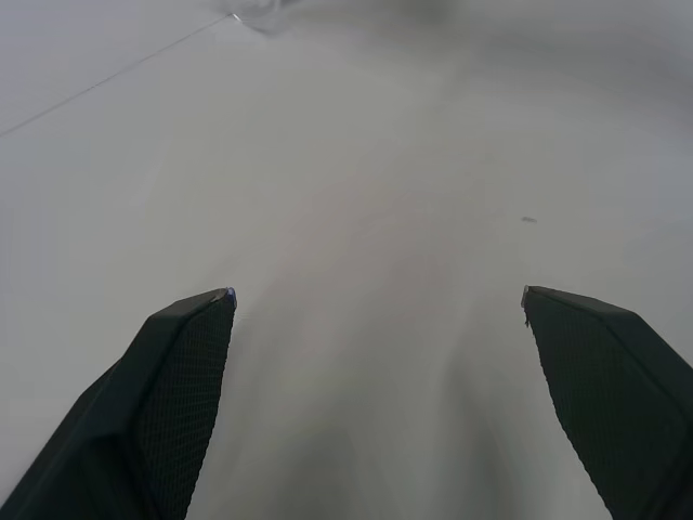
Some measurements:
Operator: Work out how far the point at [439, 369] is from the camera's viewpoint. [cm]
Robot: Around 13.6 centimetres.
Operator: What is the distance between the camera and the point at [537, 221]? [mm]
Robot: Around 180 millimetres.
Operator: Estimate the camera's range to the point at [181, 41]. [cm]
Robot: Around 26.1 centimetres.
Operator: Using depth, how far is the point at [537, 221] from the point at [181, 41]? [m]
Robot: Around 0.233 metres.
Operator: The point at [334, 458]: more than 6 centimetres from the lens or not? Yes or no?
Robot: Yes.
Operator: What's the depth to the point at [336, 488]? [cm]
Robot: Around 10.6 centimetres.
